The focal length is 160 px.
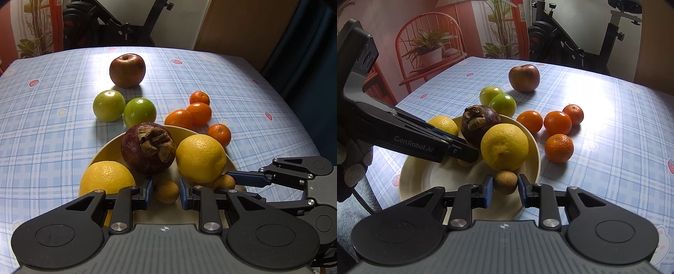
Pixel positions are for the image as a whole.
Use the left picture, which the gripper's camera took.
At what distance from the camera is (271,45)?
0.454m

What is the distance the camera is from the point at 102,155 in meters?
0.167

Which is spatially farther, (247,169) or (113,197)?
(247,169)

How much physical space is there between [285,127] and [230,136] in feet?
0.812

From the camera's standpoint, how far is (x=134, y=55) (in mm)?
240

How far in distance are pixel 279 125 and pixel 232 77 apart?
188mm

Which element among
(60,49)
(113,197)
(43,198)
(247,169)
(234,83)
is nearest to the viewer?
(113,197)

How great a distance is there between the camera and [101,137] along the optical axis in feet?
0.682

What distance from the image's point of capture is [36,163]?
161 mm

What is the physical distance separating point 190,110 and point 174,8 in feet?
3.676

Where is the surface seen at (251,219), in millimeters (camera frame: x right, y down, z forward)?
(38, 35, 57)

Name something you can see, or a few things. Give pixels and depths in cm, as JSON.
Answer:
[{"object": "blue checked tablecloth", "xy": [52, 137], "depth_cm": 18.8}, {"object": "cream plate", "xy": [109, 147], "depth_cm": 17.4}, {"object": "dark purple mangosteen", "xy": [147, 149], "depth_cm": 14.8}, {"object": "red apple", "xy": [127, 70], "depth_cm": 23.0}, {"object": "small brown longan", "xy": [166, 194], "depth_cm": 14.3}]

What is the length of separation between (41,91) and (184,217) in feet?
1.103

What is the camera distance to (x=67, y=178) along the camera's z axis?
16.6 centimetres

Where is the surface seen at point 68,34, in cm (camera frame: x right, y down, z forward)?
(-70.1, -76.5, 76.0)

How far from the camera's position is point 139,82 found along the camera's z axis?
267mm

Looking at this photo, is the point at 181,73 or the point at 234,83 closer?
the point at 181,73

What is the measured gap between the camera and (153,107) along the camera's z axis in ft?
0.674
